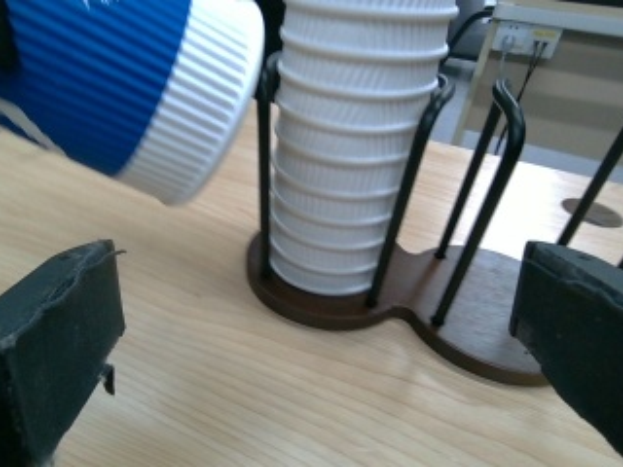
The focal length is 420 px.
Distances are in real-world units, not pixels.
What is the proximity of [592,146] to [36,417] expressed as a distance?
5.401 feet

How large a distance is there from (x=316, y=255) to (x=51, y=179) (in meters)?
0.249

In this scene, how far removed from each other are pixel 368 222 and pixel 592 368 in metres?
0.150

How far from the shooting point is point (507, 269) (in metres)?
0.288

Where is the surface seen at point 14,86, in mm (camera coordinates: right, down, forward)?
(-76, -38, 102)

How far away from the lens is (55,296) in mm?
64

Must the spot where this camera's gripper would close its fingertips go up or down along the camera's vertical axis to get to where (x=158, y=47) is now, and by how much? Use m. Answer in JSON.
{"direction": "up", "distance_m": 0.057}

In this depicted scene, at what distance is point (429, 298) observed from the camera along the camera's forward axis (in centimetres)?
25.5

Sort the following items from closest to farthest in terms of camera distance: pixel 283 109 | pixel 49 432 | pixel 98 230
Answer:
1. pixel 49 432
2. pixel 283 109
3. pixel 98 230

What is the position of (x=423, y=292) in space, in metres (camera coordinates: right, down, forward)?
(0.066, 0.036, 0.259)

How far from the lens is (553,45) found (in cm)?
129.2

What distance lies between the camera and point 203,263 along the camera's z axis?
0.902ft

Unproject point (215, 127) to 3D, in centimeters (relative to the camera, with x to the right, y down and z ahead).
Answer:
(-2.9, -3.2, 12.4)

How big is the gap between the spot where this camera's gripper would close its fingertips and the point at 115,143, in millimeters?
66

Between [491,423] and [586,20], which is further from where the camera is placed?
[586,20]

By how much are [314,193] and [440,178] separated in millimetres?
245

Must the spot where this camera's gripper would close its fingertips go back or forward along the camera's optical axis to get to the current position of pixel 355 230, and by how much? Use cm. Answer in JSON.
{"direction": "forward", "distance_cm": 10.9}

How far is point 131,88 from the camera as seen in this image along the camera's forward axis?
0.111m

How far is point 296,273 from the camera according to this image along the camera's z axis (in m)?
0.246

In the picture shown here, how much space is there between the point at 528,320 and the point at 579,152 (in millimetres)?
1578

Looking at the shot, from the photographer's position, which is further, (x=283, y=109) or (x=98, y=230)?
(x=98, y=230)

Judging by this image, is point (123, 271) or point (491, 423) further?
point (123, 271)

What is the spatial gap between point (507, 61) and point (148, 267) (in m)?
1.411

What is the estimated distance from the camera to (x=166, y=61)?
0.112m

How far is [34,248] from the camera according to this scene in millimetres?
267

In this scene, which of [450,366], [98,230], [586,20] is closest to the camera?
[450,366]

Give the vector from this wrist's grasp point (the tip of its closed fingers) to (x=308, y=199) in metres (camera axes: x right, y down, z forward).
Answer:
(-0.002, -0.024, 0.103)
